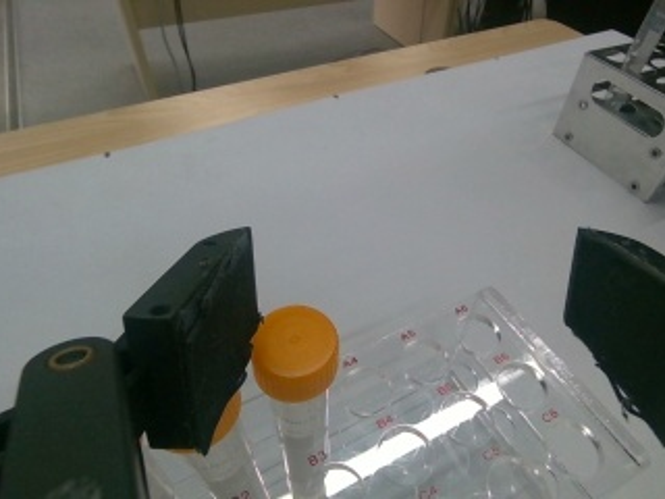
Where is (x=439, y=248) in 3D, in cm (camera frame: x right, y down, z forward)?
(7.0, -0.1, 29.1)

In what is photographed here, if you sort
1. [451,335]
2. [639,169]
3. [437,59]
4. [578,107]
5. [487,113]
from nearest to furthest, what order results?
[451,335] → [639,169] → [578,107] → [487,113] → [437,59]

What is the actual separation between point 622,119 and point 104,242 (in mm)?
372

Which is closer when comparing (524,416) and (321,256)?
(524,416)

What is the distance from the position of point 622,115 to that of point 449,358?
279 millimetres

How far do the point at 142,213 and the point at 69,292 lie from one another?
71 mm

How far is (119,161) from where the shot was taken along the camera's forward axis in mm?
353

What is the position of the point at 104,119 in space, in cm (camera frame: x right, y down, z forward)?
(-20.8, -12.0, 42.9)

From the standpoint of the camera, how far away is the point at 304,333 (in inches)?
4.23

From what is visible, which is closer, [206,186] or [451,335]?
[451,335]

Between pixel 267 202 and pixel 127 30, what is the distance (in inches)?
52.75

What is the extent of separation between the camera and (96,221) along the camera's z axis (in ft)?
1.01

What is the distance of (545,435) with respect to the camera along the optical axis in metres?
0.14

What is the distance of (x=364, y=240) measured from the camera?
29.6 centimetres

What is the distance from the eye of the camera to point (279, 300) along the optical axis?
0.26 metres

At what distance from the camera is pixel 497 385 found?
152mm

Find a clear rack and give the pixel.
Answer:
(466, 406)

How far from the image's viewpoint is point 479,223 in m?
0.31
